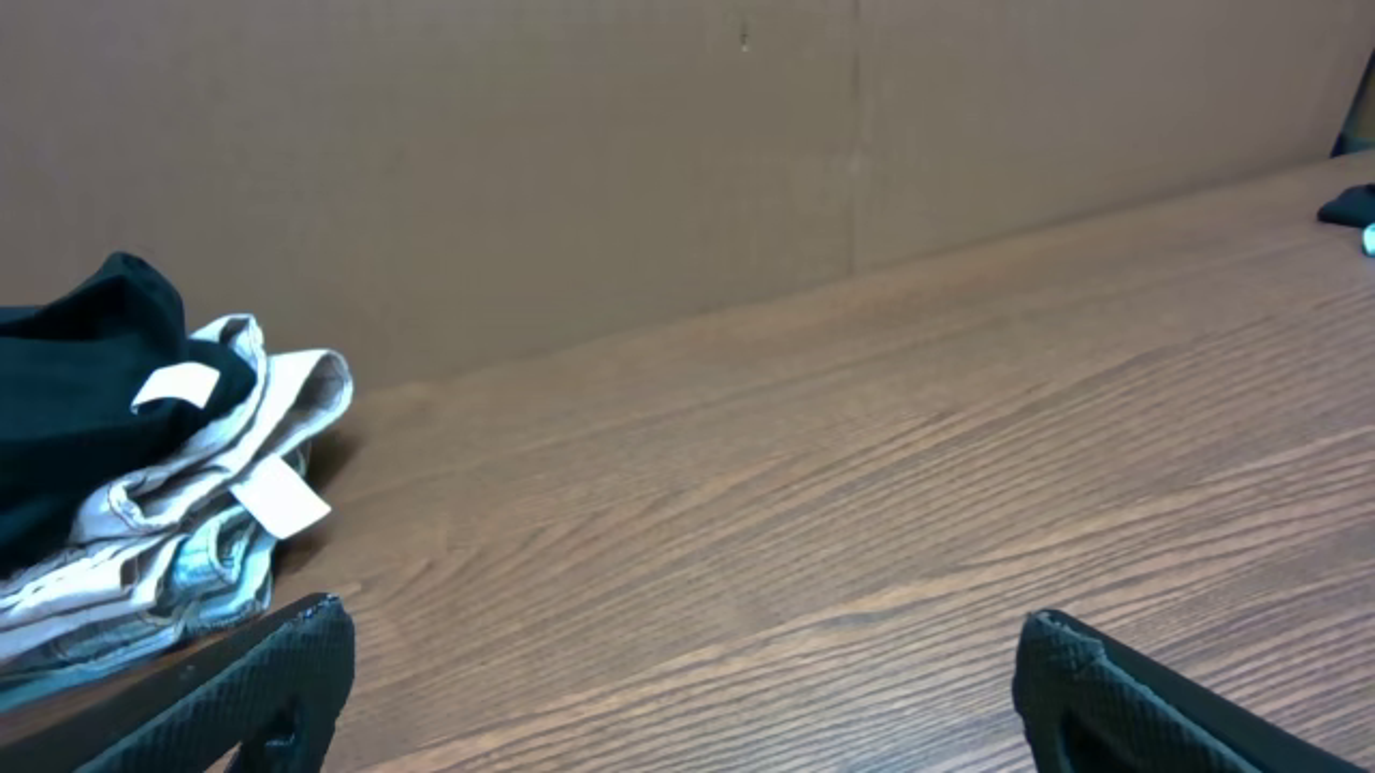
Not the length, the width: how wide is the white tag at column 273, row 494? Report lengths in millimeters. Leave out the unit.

46

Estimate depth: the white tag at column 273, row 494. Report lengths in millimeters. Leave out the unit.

395

